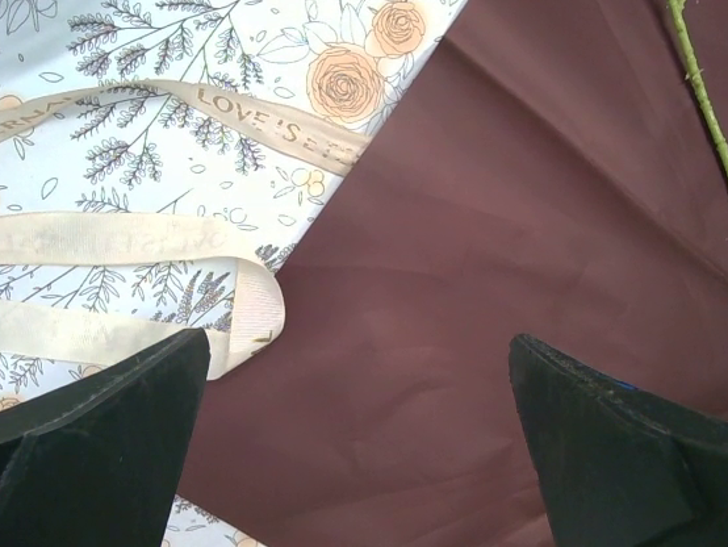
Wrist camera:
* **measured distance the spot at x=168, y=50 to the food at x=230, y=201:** no food in view
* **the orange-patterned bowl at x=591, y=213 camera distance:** orange-patterned bowl not visible
